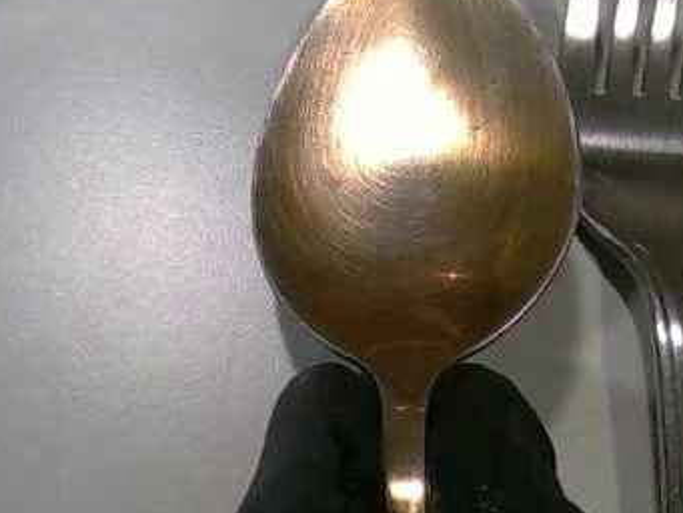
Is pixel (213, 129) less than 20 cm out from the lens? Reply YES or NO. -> YES
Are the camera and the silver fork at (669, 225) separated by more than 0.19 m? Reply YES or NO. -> NO
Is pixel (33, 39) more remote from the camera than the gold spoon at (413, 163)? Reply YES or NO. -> YES
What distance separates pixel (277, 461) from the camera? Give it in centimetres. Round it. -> 8 cm
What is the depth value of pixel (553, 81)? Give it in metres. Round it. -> 0.11 m
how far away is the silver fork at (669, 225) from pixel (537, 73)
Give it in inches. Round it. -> 1 in
